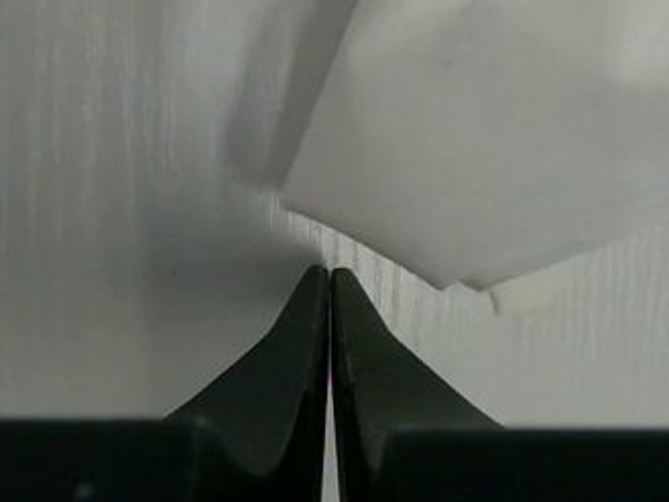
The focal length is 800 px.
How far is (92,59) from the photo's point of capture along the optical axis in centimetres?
13.0

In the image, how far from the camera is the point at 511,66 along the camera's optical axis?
0.154 metres

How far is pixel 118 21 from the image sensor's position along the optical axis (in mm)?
130

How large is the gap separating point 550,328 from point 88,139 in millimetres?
103

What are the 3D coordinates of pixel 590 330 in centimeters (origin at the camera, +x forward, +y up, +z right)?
(17.8, -1.7, 5.7)

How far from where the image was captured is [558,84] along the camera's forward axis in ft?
0.518

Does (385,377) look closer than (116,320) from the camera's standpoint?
Yes

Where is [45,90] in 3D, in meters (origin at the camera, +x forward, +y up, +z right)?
(0.129, 0.026, -0.047)

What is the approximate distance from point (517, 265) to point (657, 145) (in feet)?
0.133

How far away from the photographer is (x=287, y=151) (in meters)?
0.145

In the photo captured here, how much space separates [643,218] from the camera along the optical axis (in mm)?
174

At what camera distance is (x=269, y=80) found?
0.141 metres

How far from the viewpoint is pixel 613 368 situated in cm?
18.3

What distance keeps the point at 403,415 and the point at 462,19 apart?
0.089m

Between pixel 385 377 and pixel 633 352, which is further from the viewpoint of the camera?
pixel 633 352

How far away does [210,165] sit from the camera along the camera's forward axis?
0.141m

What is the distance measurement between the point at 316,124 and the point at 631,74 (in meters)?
0.068

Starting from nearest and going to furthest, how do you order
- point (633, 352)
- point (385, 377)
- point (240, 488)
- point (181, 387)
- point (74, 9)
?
1. point (240, 488)
2. point (385, 377)
3. point (74, 9)
4. point (181, 387)
5. point (633, 352)

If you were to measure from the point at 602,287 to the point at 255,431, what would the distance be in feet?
0.387

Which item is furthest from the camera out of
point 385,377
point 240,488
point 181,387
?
point 181,387

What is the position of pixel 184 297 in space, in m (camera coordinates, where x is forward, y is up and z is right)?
(0.146, -0.008, -0.027)

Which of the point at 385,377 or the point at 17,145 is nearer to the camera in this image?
the point at 385,377
